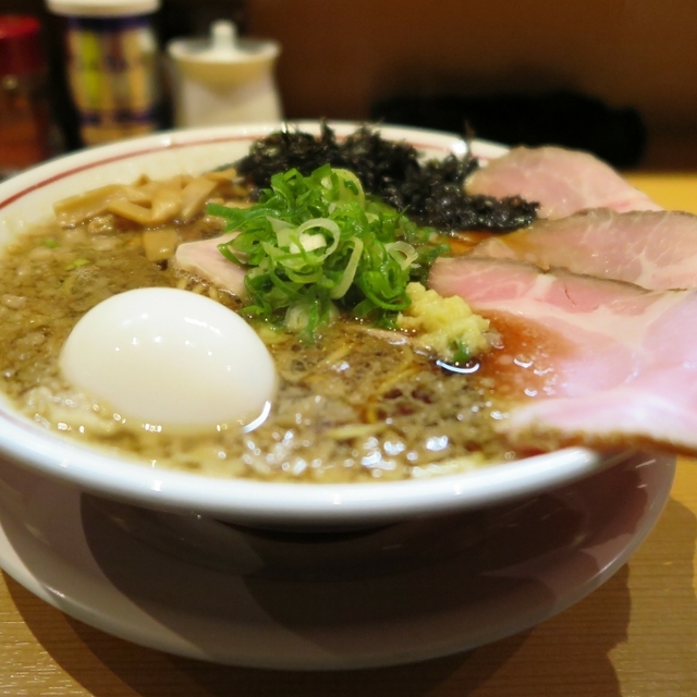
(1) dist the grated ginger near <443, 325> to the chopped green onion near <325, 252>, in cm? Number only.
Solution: 3.8
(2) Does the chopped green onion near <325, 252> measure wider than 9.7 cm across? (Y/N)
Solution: N.
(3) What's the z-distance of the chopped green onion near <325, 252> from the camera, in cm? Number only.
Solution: 27.8
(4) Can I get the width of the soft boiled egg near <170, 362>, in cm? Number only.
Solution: 3.4
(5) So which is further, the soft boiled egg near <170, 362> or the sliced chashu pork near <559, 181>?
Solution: sliced chashu pork
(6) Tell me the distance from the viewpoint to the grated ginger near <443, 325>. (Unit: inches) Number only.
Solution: 10.8
